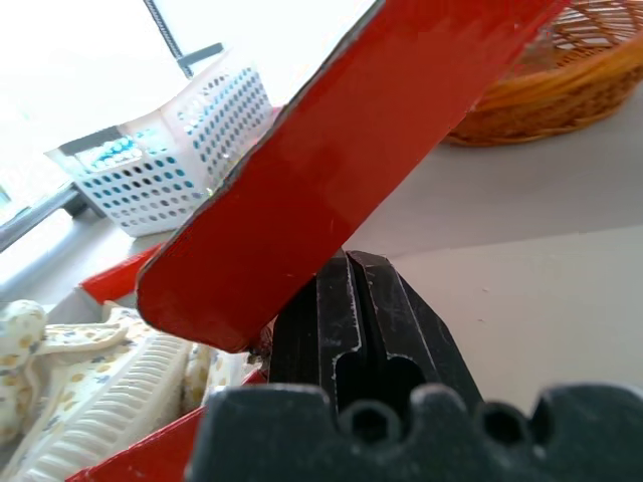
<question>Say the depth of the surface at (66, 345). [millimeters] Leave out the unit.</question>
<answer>177</answer>
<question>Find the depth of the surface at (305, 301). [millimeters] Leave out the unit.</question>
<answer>68</answer>
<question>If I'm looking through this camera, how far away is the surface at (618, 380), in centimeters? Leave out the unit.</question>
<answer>15.0</answer>
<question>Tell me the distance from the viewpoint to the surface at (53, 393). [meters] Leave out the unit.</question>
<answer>0.169</answer>
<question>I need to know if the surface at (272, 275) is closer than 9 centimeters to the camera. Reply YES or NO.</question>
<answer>YES</answer>
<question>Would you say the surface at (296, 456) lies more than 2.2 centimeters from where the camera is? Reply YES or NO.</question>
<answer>YES</answer>
